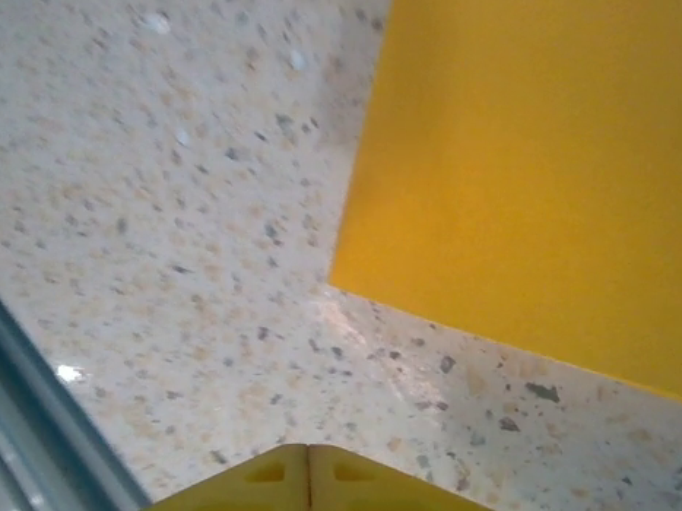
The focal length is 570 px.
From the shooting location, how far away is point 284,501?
0.070 meters

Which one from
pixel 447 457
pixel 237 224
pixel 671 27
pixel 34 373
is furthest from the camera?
pixel 34 373

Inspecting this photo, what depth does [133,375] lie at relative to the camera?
0.167 metres

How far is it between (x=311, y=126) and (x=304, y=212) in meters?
0.019

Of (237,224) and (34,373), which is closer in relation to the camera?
(237,224)

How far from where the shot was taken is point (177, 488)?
0.156m

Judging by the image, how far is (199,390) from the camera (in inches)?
5.93

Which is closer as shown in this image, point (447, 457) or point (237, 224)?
point (447, 457)

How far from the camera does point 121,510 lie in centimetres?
17.3

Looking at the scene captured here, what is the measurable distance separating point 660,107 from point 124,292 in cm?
14.2

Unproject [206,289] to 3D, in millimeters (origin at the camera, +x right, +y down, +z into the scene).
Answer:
(-35, 9, 148)

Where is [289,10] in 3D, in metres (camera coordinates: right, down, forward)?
(-0.012, -0.056, 0.131)

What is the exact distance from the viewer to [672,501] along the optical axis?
0.301 feet

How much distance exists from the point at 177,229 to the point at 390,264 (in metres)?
0.066

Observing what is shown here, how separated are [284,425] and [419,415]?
36mm

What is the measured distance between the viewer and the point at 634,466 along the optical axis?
0.095 meters

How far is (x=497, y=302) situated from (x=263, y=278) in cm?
5.7

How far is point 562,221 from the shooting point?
0.326 ft

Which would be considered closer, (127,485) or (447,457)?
(447,457)

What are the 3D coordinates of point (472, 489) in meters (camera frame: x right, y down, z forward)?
(0.025, 0.045, 0.110)

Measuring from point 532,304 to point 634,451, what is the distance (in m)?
0.028

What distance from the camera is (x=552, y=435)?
101mm

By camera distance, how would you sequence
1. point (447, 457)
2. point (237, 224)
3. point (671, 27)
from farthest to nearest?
point (237, 224) → point (447, 457) → point (671, 27)
